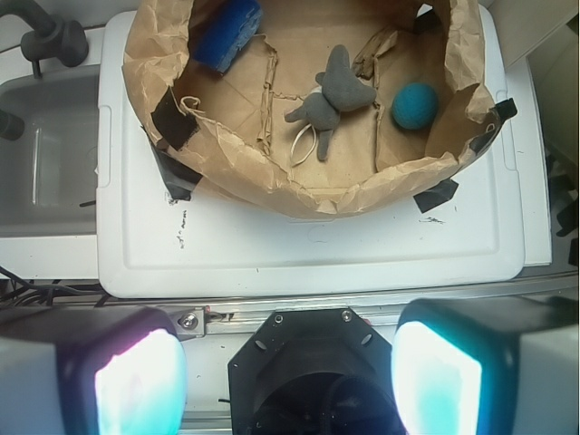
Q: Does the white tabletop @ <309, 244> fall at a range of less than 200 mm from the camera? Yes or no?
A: No
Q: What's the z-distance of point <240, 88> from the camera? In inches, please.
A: 11.3 in
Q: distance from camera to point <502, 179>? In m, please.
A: 0.285 m
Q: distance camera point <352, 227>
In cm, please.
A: 28.3 cm
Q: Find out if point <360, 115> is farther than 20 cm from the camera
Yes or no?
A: Yes
